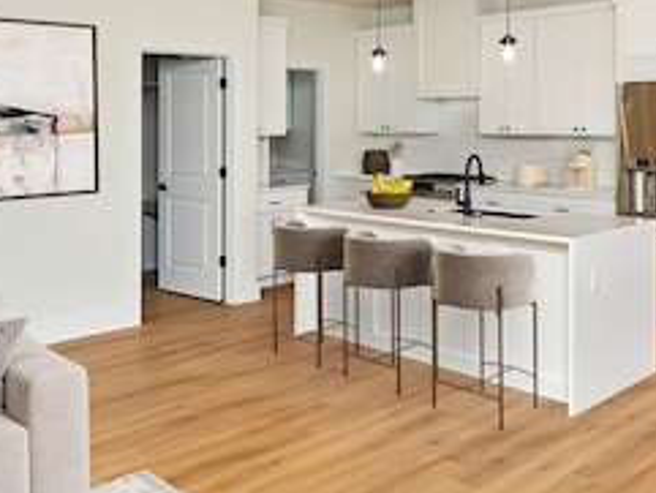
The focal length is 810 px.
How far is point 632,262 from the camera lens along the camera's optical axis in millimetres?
4413

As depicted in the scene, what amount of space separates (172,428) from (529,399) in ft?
5.92

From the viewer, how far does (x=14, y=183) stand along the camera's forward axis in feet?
17.3

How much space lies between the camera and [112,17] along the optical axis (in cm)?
560

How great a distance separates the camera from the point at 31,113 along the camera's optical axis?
5286 mm

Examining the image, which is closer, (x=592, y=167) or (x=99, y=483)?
(x=99, y=483)

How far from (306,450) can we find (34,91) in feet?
9.85

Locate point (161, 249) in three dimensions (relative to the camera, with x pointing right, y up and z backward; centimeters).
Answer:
(-143, 1, -724)

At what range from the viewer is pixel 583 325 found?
13.5ft

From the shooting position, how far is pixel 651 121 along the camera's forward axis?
18.5 ft

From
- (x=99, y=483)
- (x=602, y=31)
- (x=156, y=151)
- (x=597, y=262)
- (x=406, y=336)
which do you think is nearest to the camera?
(x=99, y=483)

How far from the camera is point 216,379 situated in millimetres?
4765

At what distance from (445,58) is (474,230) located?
11.0ft

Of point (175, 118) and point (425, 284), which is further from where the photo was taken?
point (175, 118)

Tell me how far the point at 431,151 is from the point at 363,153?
2.39 ft

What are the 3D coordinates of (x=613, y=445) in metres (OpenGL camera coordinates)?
(1.29, -0.88, -3.76)

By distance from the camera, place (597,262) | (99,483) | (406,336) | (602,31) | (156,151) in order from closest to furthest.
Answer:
(99,483), (597,262), (406,336), (602,31), (156,151)

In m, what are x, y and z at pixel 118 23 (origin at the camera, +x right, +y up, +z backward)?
(-1.47, 1.58, -5.63)

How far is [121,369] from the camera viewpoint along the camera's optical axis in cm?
502

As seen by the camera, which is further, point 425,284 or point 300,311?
point 300,311

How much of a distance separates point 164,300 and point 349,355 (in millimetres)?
2223

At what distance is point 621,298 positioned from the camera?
4363mm

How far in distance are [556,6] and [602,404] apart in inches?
147
